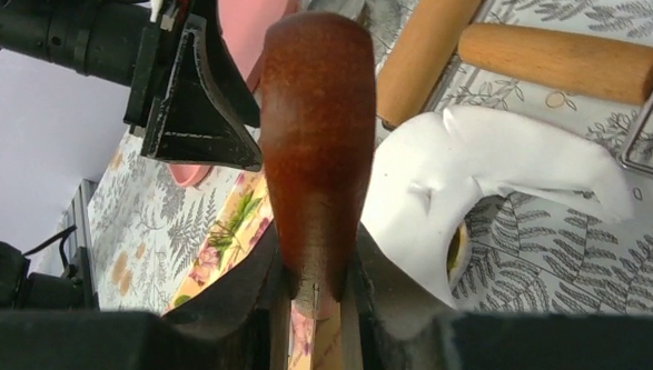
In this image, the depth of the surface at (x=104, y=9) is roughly 0.298 m.
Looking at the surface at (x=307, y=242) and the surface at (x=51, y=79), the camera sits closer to the surface at (x=307, y=242).
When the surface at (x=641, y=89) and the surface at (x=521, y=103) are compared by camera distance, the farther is the surface at (x=521, y=103).
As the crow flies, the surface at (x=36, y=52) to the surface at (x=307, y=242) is 0.297 m.
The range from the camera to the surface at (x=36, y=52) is 0.300 m.
